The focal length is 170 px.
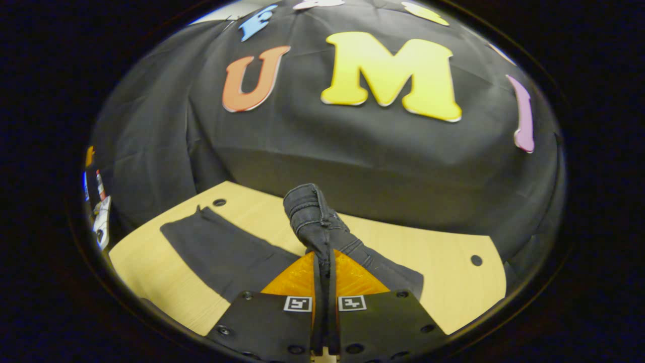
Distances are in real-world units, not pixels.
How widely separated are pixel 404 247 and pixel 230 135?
0.89m

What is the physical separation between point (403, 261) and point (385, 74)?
691mm

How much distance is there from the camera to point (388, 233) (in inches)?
22.26

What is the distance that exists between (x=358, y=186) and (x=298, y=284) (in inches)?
20.35

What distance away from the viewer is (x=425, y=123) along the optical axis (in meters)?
0.41

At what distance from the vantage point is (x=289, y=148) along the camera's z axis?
0.59 metres

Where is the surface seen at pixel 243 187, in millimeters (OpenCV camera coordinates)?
(-420, 11, 781)

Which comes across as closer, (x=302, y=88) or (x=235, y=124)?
(x=302, y=88)

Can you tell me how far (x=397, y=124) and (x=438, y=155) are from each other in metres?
0.18

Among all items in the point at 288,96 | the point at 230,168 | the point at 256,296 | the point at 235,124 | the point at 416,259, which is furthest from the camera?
the point at 230,168

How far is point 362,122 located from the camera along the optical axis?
0.47 metres

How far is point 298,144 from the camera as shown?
0.58 m

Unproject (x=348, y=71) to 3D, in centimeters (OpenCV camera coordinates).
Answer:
(8.7, -43.7, 41.1)

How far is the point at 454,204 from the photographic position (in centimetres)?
49.2

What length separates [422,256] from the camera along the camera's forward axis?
0.43 metres

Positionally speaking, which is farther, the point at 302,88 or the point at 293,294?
the point at 302,88

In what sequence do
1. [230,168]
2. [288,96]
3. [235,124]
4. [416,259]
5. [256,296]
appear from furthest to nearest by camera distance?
1. [230,168]
2. [235,124]
3. [288,96]
4. [416,259]
5. [256,296]

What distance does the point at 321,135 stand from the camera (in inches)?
21.15

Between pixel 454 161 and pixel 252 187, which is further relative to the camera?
pixel 252 187

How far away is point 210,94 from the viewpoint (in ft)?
1.74

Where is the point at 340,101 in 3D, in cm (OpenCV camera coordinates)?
(5.8, -31.1, 45.7)

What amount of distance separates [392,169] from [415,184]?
4.30 inches

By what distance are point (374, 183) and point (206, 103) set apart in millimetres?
896
